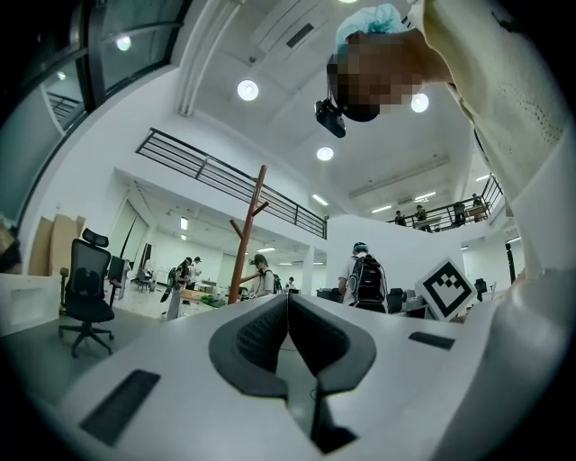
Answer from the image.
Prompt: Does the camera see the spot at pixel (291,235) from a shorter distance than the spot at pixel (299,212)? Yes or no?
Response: Yes

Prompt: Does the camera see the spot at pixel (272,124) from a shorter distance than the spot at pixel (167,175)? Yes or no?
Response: No

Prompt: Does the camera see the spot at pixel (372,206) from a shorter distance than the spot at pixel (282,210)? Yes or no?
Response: No

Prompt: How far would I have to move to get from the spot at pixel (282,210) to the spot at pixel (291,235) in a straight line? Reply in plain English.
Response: Approximately 0.92 m.

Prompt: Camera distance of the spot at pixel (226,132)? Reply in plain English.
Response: It's 3.69 m away.

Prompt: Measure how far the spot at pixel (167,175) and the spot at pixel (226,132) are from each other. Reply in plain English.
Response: Around 2.51 m, point to point.

